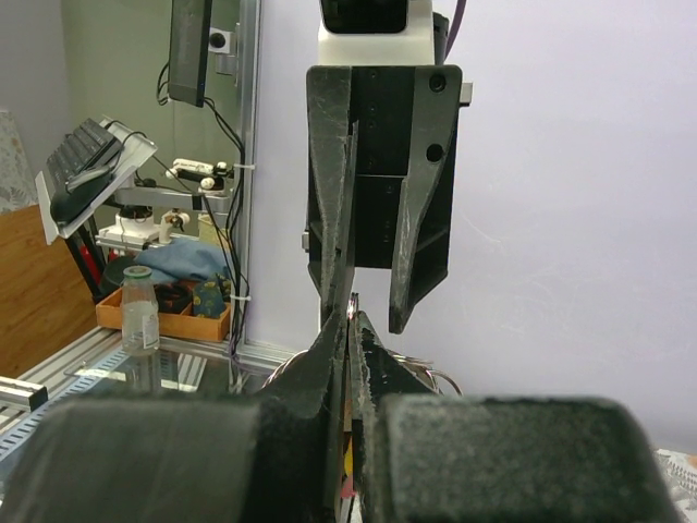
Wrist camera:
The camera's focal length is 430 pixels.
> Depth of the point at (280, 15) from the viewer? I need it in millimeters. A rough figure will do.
about 695 millimetres
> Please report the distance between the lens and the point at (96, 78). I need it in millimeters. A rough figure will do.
about 2342 millimetres
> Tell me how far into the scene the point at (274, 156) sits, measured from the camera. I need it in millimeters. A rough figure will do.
about 770 millimetres
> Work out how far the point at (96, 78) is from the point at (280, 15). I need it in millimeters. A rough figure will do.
about 2193 millimetres
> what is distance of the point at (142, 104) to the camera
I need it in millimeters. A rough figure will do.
about 2362 millimetres
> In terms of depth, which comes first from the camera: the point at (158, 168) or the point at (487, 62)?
the point at (487, 62)
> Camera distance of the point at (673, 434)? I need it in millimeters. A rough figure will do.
about 815 millimetres
